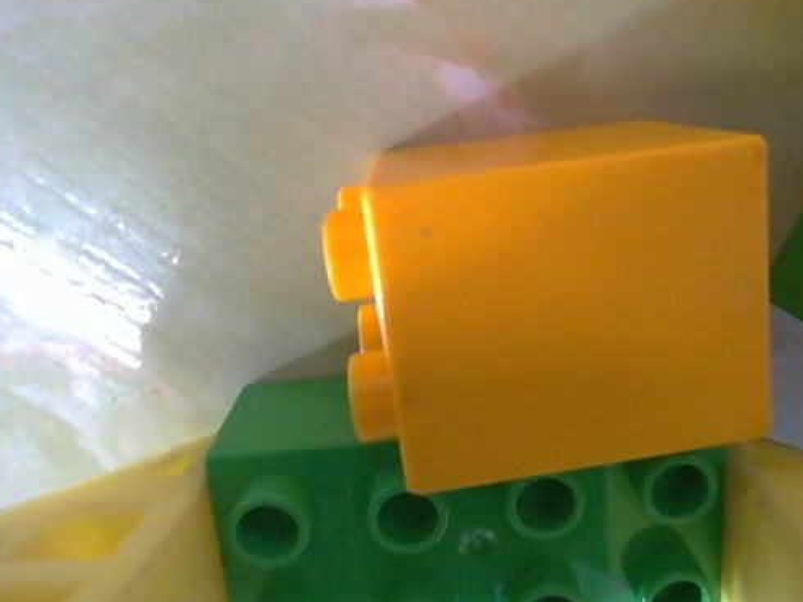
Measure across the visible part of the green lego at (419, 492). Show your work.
Actual span ~ 6.2 cm
Opposite edges: (210, 492), (721, 492)
Span in the image = 721 - 210 = 511 px
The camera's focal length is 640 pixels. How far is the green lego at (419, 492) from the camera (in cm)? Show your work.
Depth = focal length * actual span / span in the image = 640 * 6.2 / 511 = 7.8 cm
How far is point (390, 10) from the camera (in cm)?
8.4
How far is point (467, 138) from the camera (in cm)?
8.9
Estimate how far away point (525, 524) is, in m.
0.07
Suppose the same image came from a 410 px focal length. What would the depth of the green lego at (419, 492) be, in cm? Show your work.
Depth = focal length * actual span / span in the image = 410 * 6.2 / 511 = 5.0 cm
